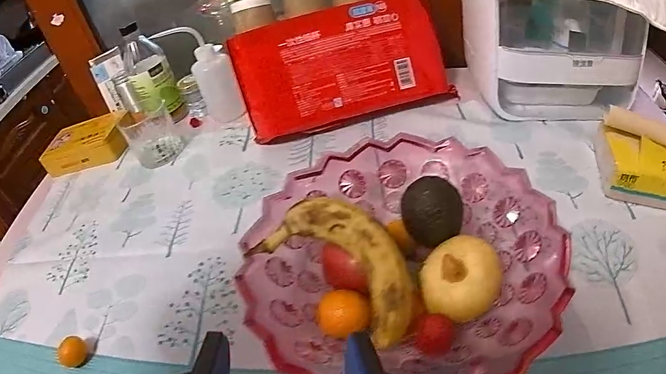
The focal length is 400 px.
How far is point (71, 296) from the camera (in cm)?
45.7
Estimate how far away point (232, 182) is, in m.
0.520
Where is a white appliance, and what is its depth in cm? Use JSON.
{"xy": [558, 50], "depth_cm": 36.1}
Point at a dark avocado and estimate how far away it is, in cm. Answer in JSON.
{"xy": [429, 210], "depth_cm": 31.0}
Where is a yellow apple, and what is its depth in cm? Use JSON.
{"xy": [461, 276], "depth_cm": 28.5}
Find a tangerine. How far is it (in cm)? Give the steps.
Position in the image: (343, 311)
Edge pixels: (338, 338), (348, 291)
Span in pixels = sqrt((348 - 338)^2 + (338 - 291)^2) = 48 px
Real span ≈ 3.7 cm
Depth = focal length * real span / span in pixels = 400 * 3.7 / 48 = 30.8 cm
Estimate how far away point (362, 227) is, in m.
0.283
